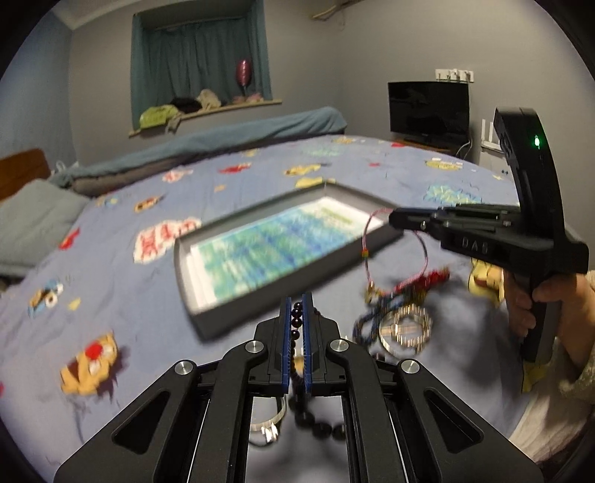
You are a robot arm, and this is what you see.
1. For this image, is the camera closer to the bedspread at [123, 282] or not, when compared with the spot at pixel [474, 140]?
Yes
2. For this image, is the camera closer to the spot at pixel [459, 88] or not, when compared with the spot at pixel [183, 86]?
Yes
3. For this image, is the camera closer to the spot at pixel [357, 83] or not, when compared with the spot at pixel [441, 285]?
No
